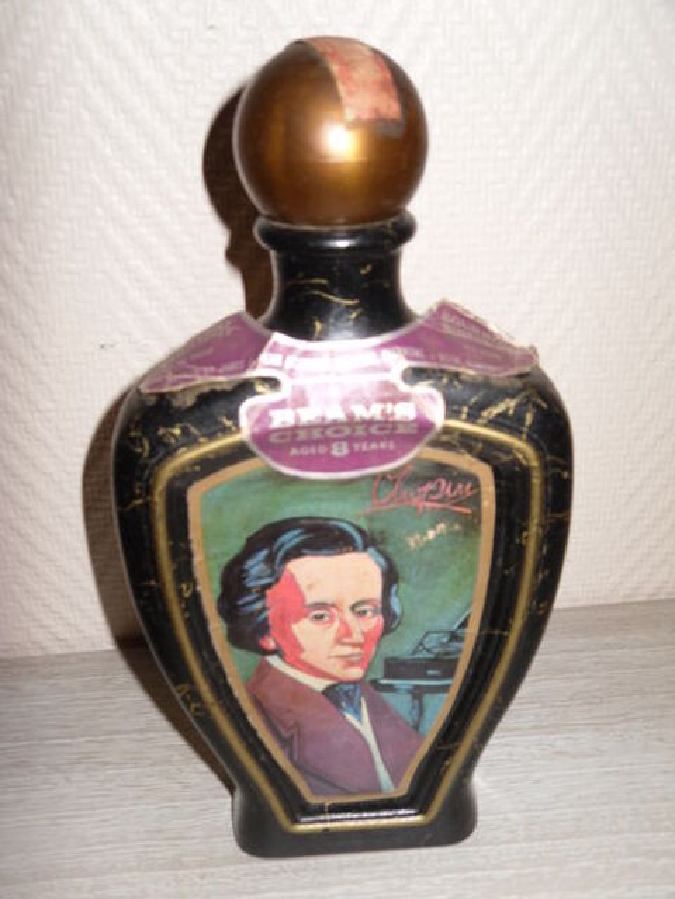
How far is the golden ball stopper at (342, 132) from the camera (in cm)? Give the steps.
Edges: (232, 134), (428, 135)
Physical size ≈ 5.3 cm
Size in the image = √((428 − 232)² + (135 − 134)²) = 196 px
Focal length ≈ 910 px
Depth = focal length × physical size ÷ size in the image = 910 × 5.3 ÷ 196 = 24.6 cm
